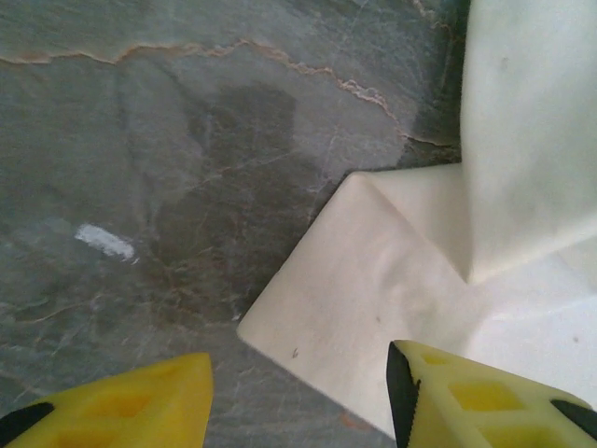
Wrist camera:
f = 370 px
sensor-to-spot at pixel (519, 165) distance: 0.100 m
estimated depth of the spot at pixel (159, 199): 0.101 m
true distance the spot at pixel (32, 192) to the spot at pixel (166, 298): 0.046 m
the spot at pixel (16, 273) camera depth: 0.101 m
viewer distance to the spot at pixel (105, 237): 0.102 m
